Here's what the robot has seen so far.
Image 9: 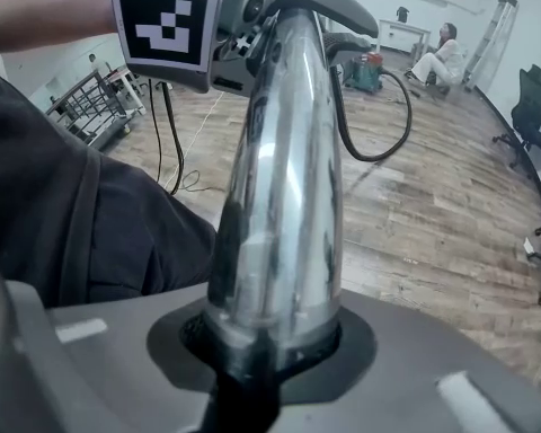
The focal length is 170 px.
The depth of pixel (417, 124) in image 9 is 1.17 m.
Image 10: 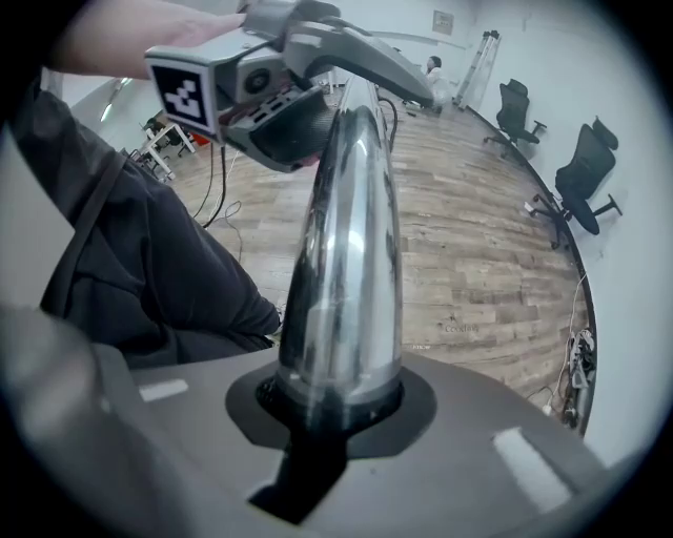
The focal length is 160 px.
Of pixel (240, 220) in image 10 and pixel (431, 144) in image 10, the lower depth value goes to pixel (240, 220) in image 10.
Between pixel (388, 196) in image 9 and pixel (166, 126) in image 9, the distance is 2.28 m.
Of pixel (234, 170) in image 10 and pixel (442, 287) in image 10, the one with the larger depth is pixel (234, 170) in image 10.
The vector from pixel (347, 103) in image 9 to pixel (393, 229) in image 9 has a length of 1.32 m.
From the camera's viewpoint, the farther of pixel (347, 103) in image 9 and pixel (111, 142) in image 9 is pixel (111, 142) in image 9.
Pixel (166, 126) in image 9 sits 1.65 m from the camera.
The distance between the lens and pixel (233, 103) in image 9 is 1.64 m.
